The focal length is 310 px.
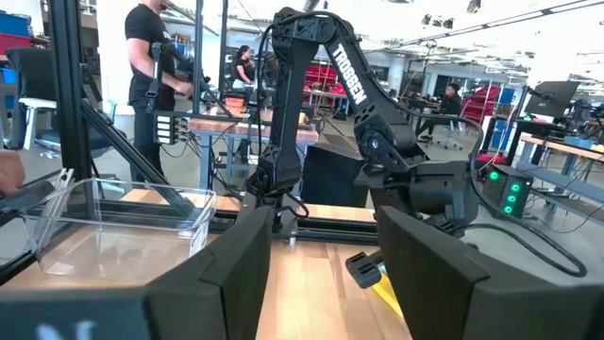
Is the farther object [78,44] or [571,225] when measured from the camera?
[571,225]

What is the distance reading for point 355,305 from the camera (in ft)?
1.480

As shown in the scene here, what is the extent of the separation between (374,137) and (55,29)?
530mm

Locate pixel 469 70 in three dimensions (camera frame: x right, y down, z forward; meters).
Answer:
(2.716, -1.557, 4.876)

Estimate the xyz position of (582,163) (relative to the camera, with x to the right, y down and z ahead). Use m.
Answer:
(2.986, -0.037, 3.205)

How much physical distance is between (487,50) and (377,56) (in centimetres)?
166.2

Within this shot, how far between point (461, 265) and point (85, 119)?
0.631 meters

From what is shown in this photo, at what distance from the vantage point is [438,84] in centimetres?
501.3

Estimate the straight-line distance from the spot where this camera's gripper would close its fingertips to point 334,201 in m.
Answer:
2.444

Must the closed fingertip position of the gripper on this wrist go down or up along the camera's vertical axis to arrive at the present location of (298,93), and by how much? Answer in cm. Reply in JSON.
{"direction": "up", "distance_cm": 15.0}

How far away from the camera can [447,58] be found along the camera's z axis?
4.815 meters

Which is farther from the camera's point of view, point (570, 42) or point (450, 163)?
point (570, 42)

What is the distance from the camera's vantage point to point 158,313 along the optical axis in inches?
1.40

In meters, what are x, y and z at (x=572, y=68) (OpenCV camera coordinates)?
(3.793, -1.377, 4.227)

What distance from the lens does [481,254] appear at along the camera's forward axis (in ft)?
0.230

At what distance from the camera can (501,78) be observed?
478.1 cm

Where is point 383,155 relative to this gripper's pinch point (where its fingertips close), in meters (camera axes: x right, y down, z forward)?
(0.102, -0.035, 0.304)

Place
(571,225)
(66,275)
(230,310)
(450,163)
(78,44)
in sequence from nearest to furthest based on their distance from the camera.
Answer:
(230,310) < (450,163) < (66,275) < (78,44) < (571,225)

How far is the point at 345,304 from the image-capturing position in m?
0.451

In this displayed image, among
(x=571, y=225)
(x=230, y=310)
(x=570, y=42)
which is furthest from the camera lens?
(x=570, y=42)

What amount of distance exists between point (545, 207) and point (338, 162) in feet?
8.776

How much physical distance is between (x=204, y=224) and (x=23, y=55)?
7.437ft

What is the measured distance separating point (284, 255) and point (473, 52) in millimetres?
5365

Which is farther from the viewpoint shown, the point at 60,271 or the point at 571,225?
the point at 571,225

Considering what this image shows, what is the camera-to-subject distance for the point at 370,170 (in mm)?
437

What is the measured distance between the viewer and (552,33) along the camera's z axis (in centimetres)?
429.1

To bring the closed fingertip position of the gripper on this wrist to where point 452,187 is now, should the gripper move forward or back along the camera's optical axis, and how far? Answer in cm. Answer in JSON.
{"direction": "forward", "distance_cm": 25.9}
